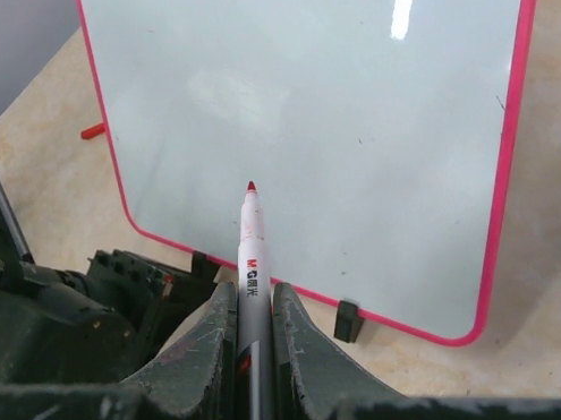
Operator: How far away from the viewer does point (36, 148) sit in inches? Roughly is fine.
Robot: 28
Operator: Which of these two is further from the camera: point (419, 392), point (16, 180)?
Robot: point (16, 180)
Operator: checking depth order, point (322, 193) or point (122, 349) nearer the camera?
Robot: point (122, 349)
